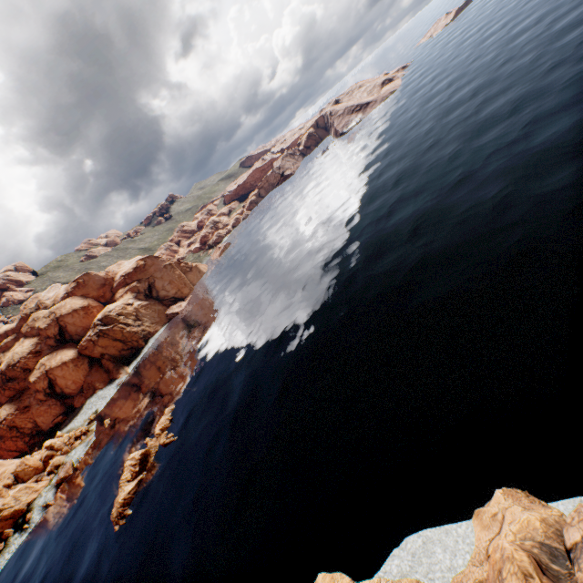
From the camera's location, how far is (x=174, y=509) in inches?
1326

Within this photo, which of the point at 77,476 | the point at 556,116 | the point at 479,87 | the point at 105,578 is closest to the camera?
the point at 105,578

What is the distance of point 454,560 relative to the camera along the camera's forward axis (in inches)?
625

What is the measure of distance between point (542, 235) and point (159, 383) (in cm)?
6831

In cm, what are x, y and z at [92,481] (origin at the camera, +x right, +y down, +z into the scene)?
(-3548, 3386, 5197)

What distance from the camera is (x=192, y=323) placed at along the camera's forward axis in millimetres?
78062

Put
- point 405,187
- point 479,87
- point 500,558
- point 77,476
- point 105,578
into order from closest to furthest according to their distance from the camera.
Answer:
point 500,558, point 105,578, point 405,187, point 77,476, point 479,87

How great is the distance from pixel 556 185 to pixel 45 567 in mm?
82650

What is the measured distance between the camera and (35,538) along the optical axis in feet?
167

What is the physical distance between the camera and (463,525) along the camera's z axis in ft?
56.1

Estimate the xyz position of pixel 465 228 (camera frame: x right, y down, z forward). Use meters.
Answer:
(20.80, -7.59, 34.94)

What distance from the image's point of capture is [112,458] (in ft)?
174

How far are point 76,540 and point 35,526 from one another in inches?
868

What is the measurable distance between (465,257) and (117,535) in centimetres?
5413

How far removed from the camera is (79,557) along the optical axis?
39.1 m

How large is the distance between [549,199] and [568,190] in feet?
5.02

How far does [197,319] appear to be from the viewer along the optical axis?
257 feet

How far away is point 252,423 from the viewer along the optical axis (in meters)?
35.3

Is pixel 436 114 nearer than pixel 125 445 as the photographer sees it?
No

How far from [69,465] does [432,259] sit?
7940 cm

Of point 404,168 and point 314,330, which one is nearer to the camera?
point 314,330

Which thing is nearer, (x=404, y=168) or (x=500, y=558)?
(x=500, y=558)

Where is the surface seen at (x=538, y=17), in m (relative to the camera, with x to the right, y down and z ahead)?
(58.54, -64.80, 69.00)
